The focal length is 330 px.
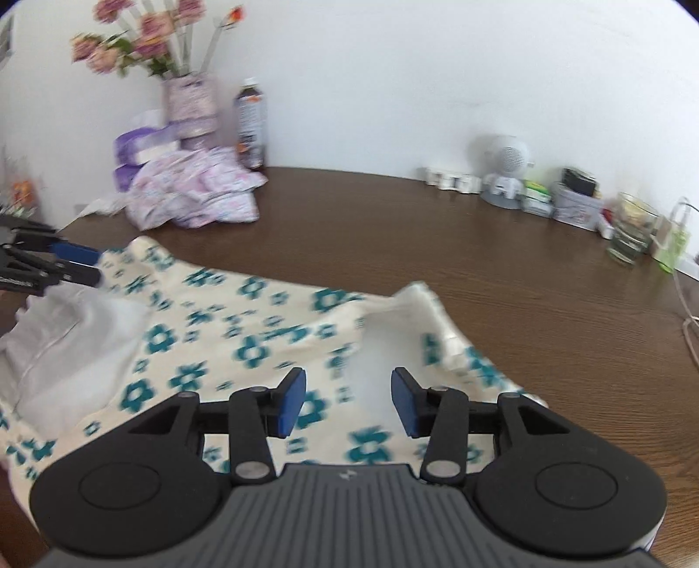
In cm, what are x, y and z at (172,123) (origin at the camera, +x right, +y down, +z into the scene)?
(-37.6, -36.7, 55.0)

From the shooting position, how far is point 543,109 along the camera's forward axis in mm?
472

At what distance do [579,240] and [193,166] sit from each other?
0.657 meters

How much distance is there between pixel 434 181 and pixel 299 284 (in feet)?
1.328

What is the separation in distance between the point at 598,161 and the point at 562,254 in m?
0.291

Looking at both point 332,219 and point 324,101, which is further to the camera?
point 324,101

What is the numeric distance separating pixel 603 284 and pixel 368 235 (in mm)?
347

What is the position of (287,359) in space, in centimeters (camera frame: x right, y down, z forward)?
(-4.7, 4.8, 24.2)

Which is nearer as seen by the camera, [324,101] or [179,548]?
[179,548]

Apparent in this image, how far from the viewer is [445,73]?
1.624 feet

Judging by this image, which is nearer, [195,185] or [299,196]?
[195,185]

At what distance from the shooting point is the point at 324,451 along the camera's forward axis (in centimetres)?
19.0

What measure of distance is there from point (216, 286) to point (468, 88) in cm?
55.9

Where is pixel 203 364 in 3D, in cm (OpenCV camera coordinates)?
(-11.7, 5.5, 24.0)

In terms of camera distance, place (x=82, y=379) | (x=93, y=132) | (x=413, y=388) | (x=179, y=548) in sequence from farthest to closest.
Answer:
(x=93, y=132) > (x=82, y=379) > (x=413, y=388) > (x=179, y=548)

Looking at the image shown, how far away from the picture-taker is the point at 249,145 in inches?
24.79

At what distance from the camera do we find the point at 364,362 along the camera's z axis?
0.245 m

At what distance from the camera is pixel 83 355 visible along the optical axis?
0.234m

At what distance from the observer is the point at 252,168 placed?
2.171ft

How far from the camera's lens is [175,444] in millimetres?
61

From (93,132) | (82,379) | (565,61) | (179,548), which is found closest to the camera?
(179,548)

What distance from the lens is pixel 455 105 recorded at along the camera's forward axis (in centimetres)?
52.8

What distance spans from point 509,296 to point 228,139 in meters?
0.685
